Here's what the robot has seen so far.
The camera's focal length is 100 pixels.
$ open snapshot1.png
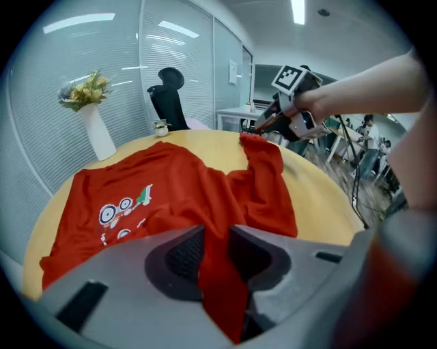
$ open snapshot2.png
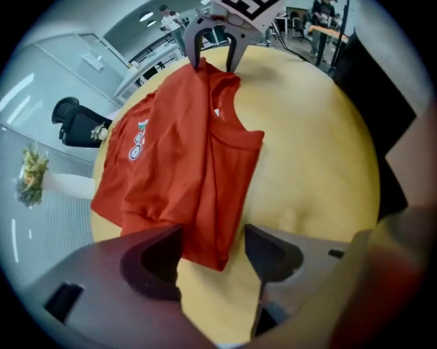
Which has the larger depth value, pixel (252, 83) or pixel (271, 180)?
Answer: pixel (252, 83)
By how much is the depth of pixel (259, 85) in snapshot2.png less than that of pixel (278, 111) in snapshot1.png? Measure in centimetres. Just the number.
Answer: 4.3
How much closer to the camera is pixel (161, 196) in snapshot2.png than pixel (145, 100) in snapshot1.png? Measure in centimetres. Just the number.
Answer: 58.2
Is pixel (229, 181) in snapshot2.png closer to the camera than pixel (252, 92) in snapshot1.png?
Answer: yep
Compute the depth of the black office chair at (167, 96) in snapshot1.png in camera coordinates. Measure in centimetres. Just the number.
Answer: 51.1
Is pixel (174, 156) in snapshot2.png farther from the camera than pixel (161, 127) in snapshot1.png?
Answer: nope
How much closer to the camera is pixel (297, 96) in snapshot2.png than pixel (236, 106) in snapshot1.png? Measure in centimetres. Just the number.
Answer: 203.6
